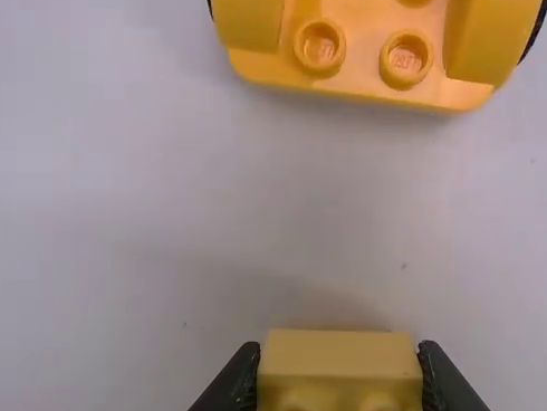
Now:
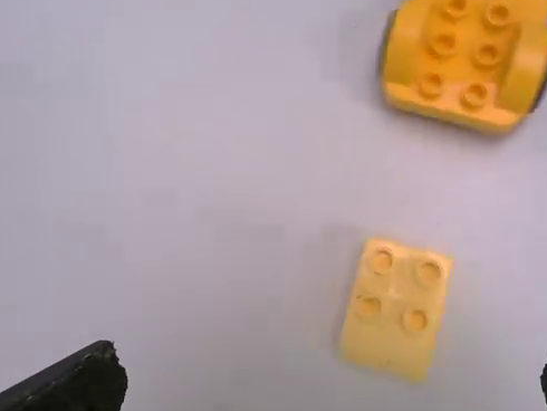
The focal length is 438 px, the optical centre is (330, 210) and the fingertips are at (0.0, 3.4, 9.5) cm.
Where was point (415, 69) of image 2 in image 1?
[282, 17]
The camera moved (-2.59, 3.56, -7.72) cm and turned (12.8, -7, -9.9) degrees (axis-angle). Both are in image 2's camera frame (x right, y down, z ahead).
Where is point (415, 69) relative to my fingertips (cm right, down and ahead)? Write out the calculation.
In image 1: (282, 17)
Lens distortion: small
With the camera's turn undone = (282, 17) rotated by (-12.8, 7, 9.9) degrees = (360, 124)
Disparity in x = 360 - 415 = -55 px
Pixels from centre = 360 - 330 = 30 px
Depth = (focal length × move right - pixels from centre × move ahead) / disparity = (438 × (-2.59) - 30 × (-7.72)) / (-55) = (-1134.42 - (-231.6)) / (-55) = -902.82 / (-55) = 16.4 cm
Right of the camera = (x - centre x) × depth / focal length = (415 - 330) × 16.4 / 438 = 3.2 cm
Down from the camera = (y - centre y) × depth / focal length = (69 - 210) × 16.4 / 438 = -5.3 cm
From the fingertips = (right, down, depth) - fingertips = (3.2, -5.3, 16.4) - (0.0, 3.4, 9.5) = (3.2, -8.7, 6.9) cm
Would the fingertips close on that exact spot? no
